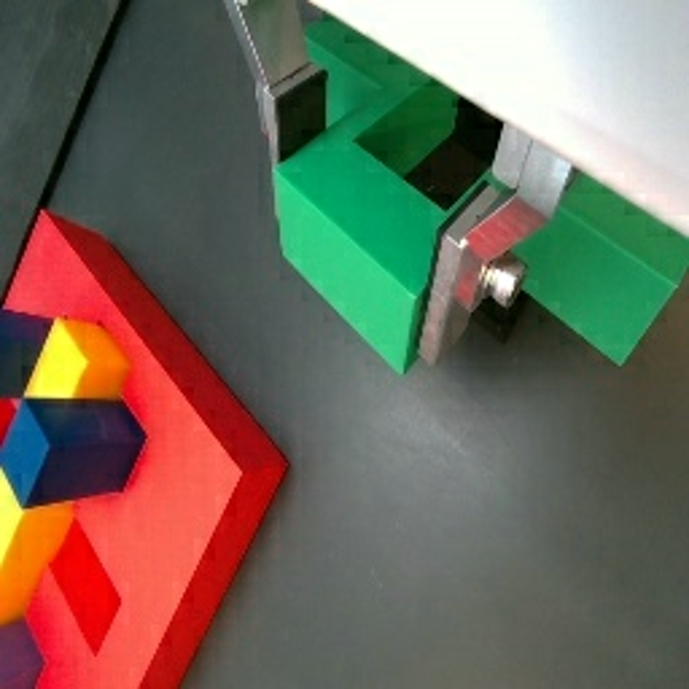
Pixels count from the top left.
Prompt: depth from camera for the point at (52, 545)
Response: around 0.278 m

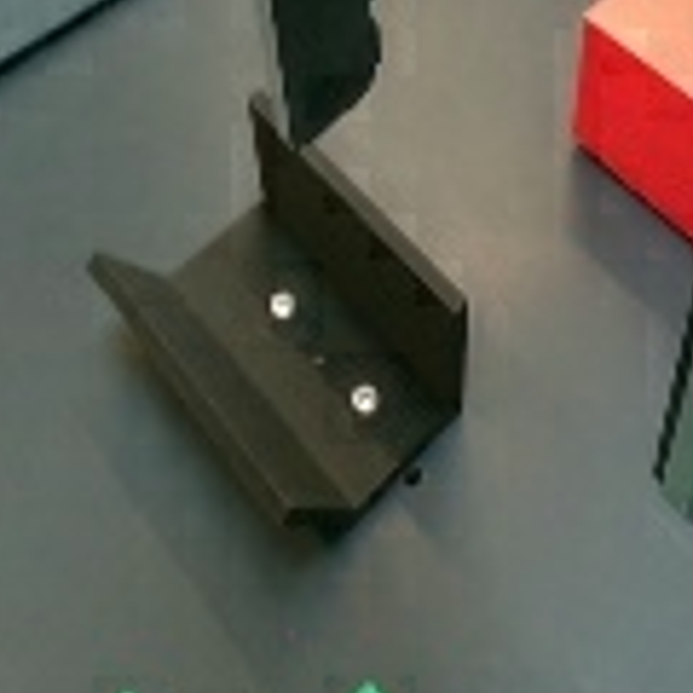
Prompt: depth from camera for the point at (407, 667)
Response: around 0.307 m

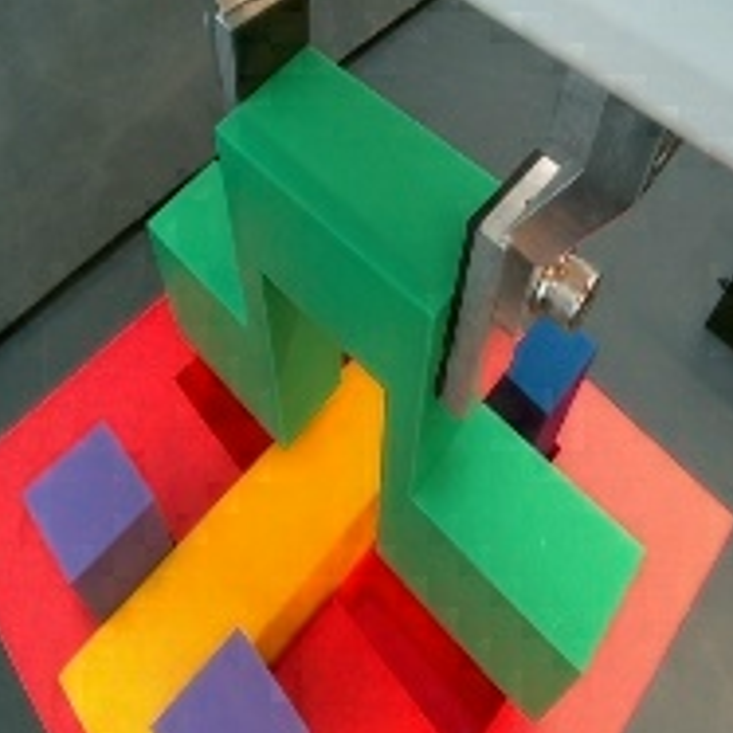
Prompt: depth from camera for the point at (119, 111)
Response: around 0.362 m

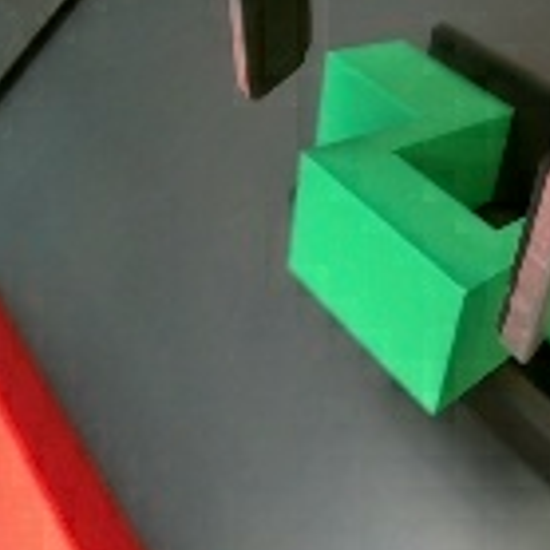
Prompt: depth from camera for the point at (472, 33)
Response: around 0.294 m

